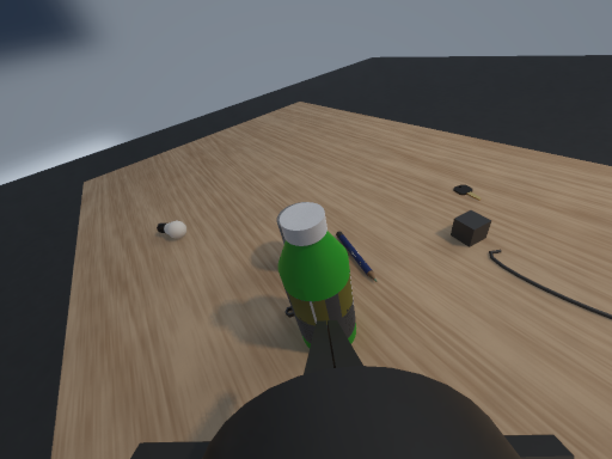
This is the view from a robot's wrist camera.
**Question:** Which object lies further away from the lens, the bulb seen at column 172, row 228 or the block seen at column 470, row 227? Tell me briefly.
**Answer:** I'd go with the bulb.

**Question:** Let me check the distance from the key seen at column 465, row 191 to the bottle seen at column 316, row 271. Tell me briefly.
**Answer:** Somewhere around 310mm.

**Question:** Please report the distance between the lens and the spot at column 410, row 328. Tell me briefly.
**Answer:** It's roughly 245mm from the lens.

**Question:** Find which of the bottle seen at column 316, row 271 and the pen seen at column 355, row 255 lies farther from the camera. Tell me briefly.
**Answer:** The pen is deeper.

**Question:** Find the depth of the key seen at column 465, row 191. Tell me briefly.
**Answer:** About 378mm.

**Question:** The spot at column 502, row 133 further away than the spot at column 411, row 306?
**Answer:** yes

**Question:** Quick one: depth of the spot at column 564, row 250? Tell me briefly.
**Answer:** The camera is 279mm from the spot at column 564, row 250.

**Question:** Please verify whether the lens is less than 1100mm from the spot at column 224, row 164.
**Answer:** yes

